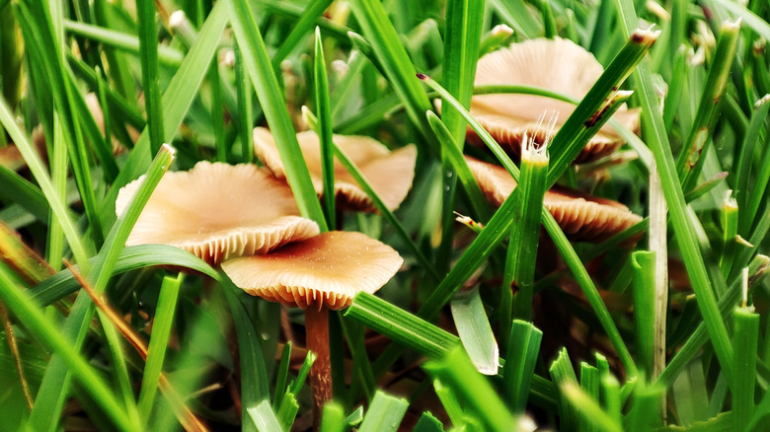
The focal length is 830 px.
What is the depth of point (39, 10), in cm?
13.4
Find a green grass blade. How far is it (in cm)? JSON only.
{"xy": [83, 303], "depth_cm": 11.8}
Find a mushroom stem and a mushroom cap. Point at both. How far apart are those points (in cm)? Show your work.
Mushroom stem: at (321, 359), depth ≈ 13.6 cm
Mushroom cap: at (218, 212), depth ≈ 15.1 cm
Offset in the image plane ≈ 3.1 cm
Depth offset = 15.1 - 13.6 = 1.5 cm
Total distance = √(offset in the image plane² + depth offset²) = √(3.1² + 1.5²) = 3.4 cm
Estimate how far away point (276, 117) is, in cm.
14.4
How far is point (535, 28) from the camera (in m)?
0.19
